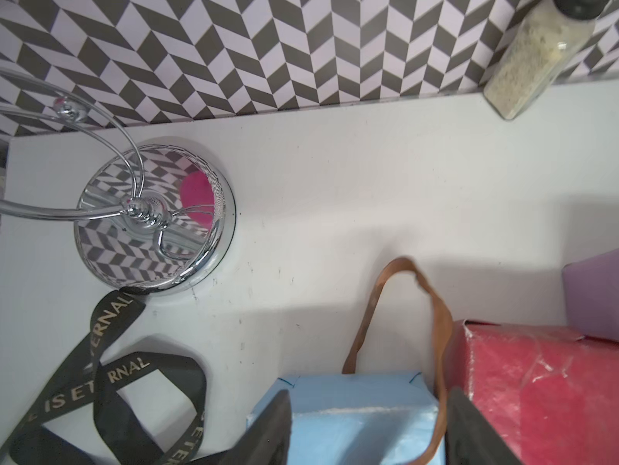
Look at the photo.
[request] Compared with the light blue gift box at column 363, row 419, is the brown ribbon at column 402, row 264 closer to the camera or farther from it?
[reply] farther
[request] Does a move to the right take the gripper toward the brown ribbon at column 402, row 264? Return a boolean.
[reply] True
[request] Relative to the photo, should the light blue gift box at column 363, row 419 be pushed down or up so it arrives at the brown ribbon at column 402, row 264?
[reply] up
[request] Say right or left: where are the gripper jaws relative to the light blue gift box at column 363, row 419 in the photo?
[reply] left
